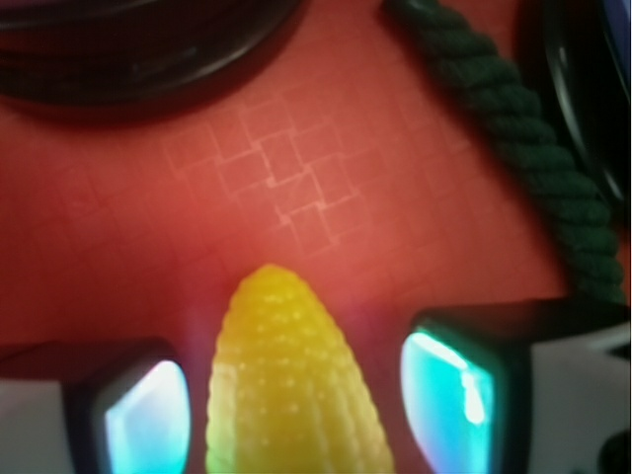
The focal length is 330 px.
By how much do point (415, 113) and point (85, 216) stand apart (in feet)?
0.237

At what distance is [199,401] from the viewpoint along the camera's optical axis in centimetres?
6.5

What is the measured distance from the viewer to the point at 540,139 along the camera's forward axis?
0.213 ft

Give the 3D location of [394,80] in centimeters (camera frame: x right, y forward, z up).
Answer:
(2.1, 7.1, 3.6)

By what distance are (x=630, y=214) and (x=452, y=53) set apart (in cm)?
6.0

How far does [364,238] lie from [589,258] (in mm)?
53

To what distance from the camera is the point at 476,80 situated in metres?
0.063

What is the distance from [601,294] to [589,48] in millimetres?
56

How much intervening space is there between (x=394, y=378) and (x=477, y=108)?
6.2 cm

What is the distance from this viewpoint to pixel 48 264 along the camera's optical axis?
60 millimetres

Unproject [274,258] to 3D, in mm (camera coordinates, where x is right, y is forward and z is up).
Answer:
(-5, 67, -3)

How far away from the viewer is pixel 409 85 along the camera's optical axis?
0.235 ft

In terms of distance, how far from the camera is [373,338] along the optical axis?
7.1cm

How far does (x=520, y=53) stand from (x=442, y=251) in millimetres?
53

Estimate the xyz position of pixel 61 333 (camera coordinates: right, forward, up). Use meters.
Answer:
(-0.046, 0.060, -0.018)

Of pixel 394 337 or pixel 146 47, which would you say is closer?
pixel 146 47

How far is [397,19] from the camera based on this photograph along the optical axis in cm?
6.7

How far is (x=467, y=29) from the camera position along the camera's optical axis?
0.207ft

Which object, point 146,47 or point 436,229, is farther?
point 436,229

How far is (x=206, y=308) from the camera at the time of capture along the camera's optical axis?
65 millimetres
